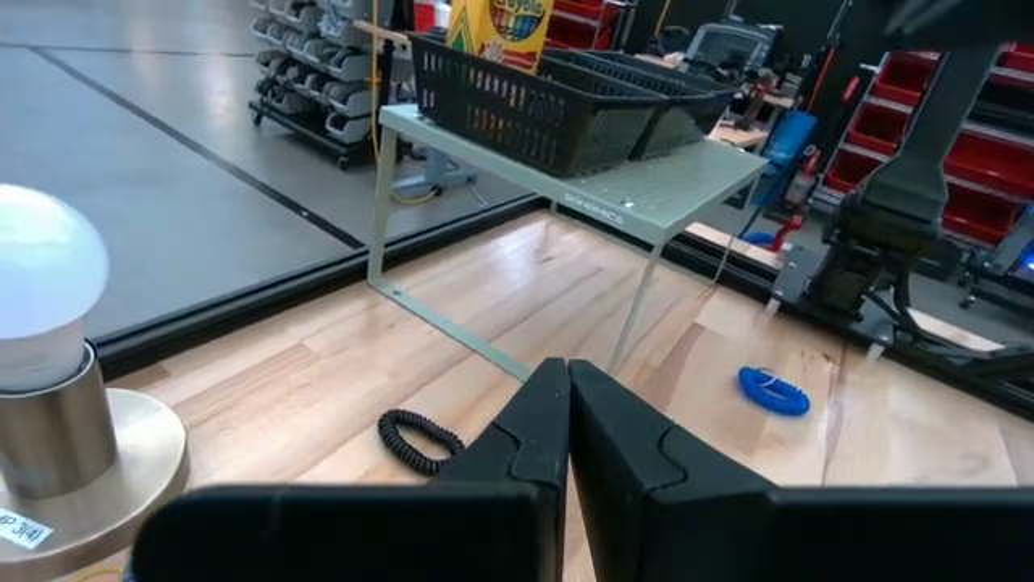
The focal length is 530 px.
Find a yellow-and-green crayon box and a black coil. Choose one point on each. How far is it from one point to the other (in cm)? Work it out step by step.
Yellow-and-green crayon box: at (496, 26), depth ≈ 34.0 cm
Black coil: at (396, 419), depth ≈ 32.4 cm
Gap across the image ≈ 26.0 cm
Depth gap = 34.0 − 32.4 = 1.6 cm
Distance = √(gap across the image² + depth gap²) = √(26.0² + 1.6²) = 26.0 cm
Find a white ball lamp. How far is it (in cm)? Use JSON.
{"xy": [94, 466], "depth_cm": 23.6}
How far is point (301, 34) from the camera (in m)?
2.785
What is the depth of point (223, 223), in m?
2.110
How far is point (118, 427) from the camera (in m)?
0.263
